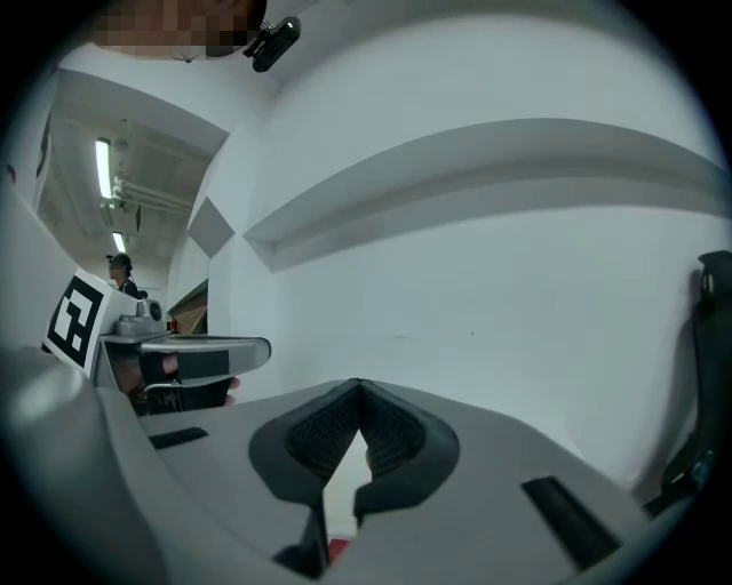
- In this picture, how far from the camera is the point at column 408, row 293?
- 45.1 centimeters
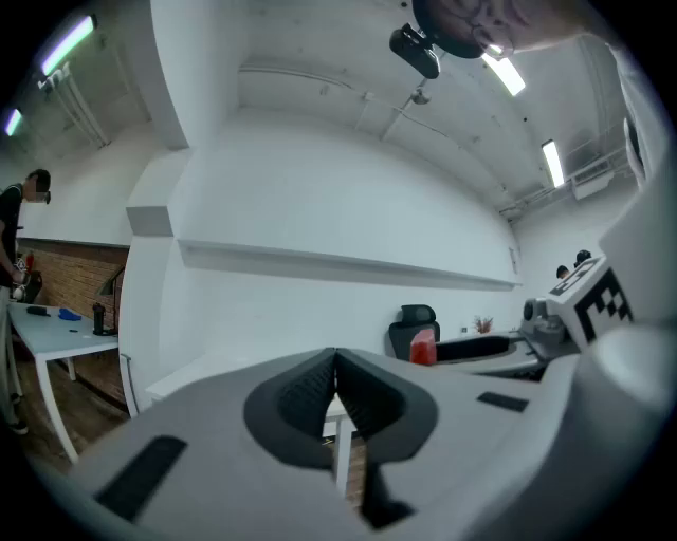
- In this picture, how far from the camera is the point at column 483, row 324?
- 126.3 centimeters
